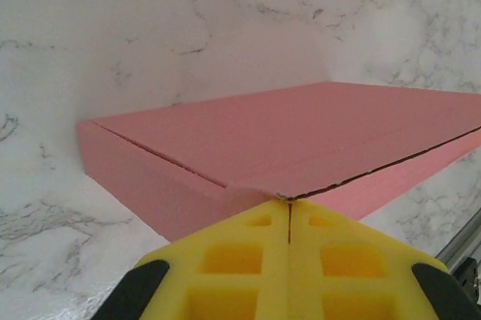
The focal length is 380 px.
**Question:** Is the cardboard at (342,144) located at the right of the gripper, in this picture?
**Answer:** yes

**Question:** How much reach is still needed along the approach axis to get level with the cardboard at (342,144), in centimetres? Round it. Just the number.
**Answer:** 5

